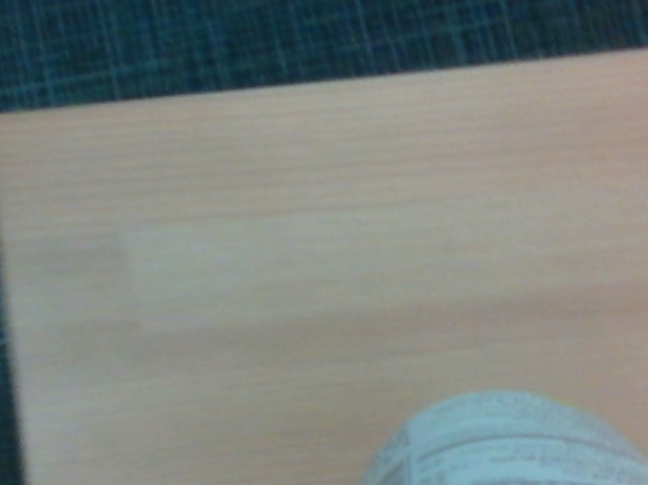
sensor-to-pixel 227,470 distance: 37 cm
sensor-to-pixel 271,99 distance: 38 cm
sensor-to-pixel 328,244 distance: 38 cm
